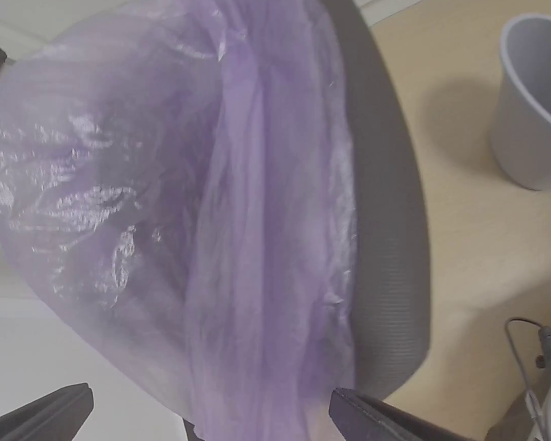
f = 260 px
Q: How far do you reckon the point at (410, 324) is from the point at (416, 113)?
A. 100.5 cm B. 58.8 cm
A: B.
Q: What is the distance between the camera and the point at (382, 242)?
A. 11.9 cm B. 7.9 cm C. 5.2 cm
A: A.
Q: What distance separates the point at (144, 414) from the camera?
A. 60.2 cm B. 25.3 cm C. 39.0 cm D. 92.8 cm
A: C.
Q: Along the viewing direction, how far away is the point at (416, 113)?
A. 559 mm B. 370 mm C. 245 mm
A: A.
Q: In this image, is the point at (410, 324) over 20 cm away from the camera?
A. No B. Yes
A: A.
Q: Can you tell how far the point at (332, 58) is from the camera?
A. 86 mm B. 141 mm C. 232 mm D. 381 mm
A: B.
